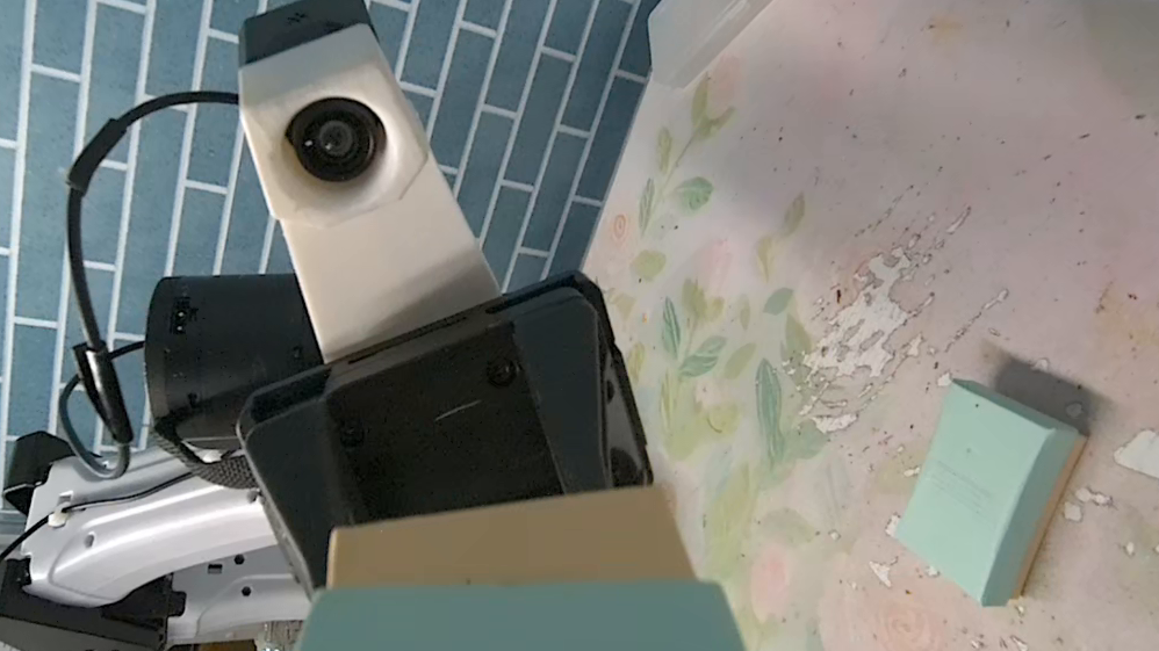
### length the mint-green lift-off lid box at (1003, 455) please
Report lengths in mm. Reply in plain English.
The length of the mint-green lift-off lid box at (1003, 455) is about 79 millimetres.

